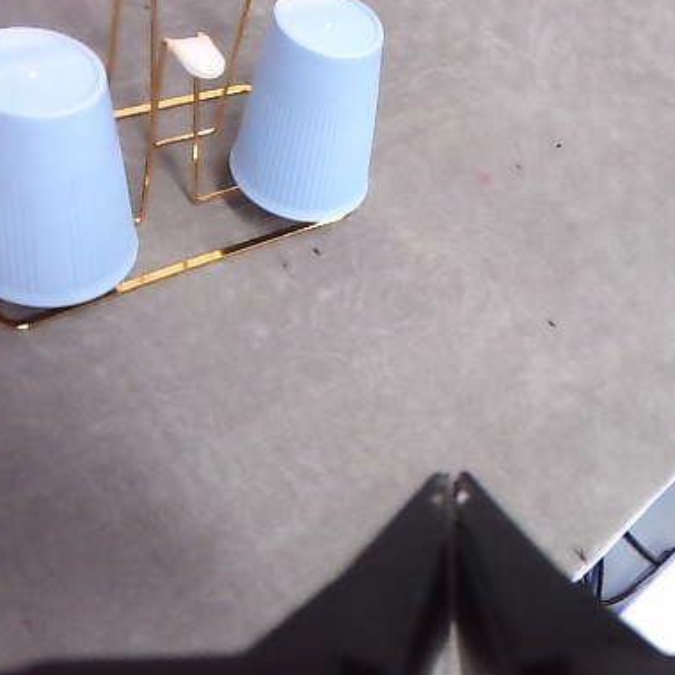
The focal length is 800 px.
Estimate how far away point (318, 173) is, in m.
0.458
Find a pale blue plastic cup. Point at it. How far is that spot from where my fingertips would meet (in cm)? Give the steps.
Where the fingertips would meet: pixel (449, 499), depth ≈ 13.3 cm
Pale blue plastic cup: pixel (43, 215), depth ≈ 35.1 cm
Ahead = object depth − fingertip depth = 35.1 − 13.3 = 21.8 cm
Right of the fingertips ≈ -17.6 cm
Down from the fingertips ≈ -8.0 cm
Straight-line distance = √(ahead² + right² + down²) = √(21.8² + (-17.6)² + (-8.0)²) = 29.1 cm
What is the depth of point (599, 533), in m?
0.466
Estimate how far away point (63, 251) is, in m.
0.370
